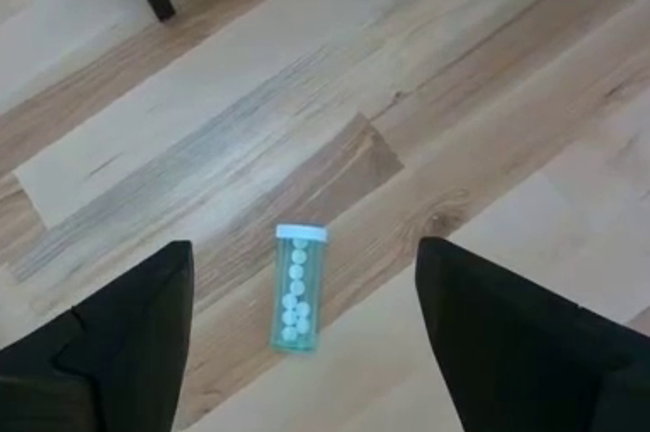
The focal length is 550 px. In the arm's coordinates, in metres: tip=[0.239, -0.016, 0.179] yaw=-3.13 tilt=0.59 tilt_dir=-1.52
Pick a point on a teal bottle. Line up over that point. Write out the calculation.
Teal bottle: pixel (295, 305)
Where the gripper would land: (284, 290)
Gap right in the image ≈ 0.005 m
Gap up in the image ≈ -0.008 m
Image right, in the arm's axes = (cos(yaw), sin(yaw)) = (cos(-3.13), sin(-3.13)) = (-1.000, -0.012)
Image up, in the arm's axes = (-sin(yaw), cos(yaw)) = (0.012, -1.000)
Move = gap right × image right + gap up × image up = 0.005 × (-1.000, -0.012) + (-0.008) × (0.012, -1.000) = (-0.005, 0.008) m
Target = tip + move = (0.239, -0.016) + (-0.005, 0.008) = (0.234, -0.008) m
Length of the move = √((-0.005)² + 0.008²) = 0.009 m
Lined up already (within 0.02 m)? 0.009 < 0.02, so yes
